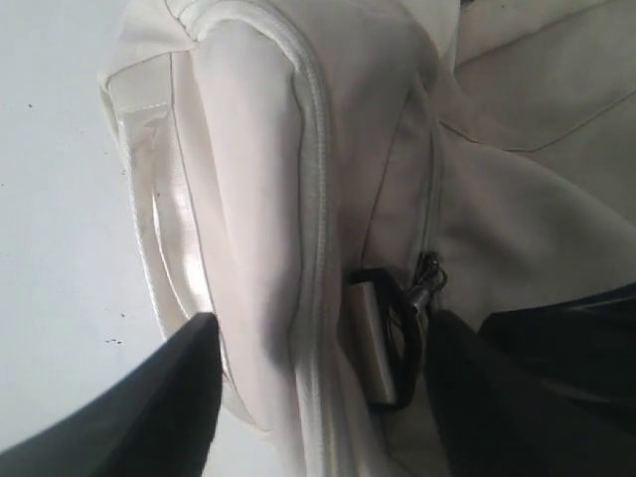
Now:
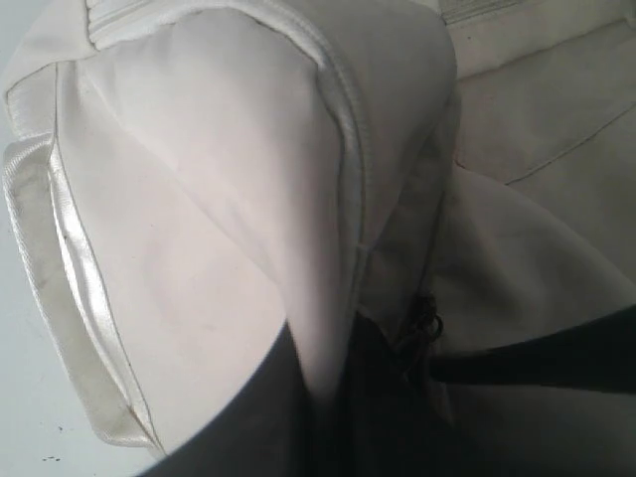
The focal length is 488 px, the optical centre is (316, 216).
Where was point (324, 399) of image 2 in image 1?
on the gripper
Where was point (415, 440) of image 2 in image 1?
on the gripper
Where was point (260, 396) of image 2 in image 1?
on the gripper
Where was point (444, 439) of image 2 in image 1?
on the gripper
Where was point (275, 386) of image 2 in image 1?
on the gripper
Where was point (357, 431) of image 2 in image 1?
on the gripper
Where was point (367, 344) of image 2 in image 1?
on the gripper
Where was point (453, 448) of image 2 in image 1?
on the gripper
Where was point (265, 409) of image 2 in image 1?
on the gripper
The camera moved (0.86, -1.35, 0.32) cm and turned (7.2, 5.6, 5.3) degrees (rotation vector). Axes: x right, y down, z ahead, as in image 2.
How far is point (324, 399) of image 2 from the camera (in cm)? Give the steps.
Match in image 1: it moves with the camera, so can't triangulate
Depth by eye ~ 8.5 cm
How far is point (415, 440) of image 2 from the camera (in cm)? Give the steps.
Match in image 1: it moves with the camera, so can't triangulate
Depth by eye ~ 6.7 cm
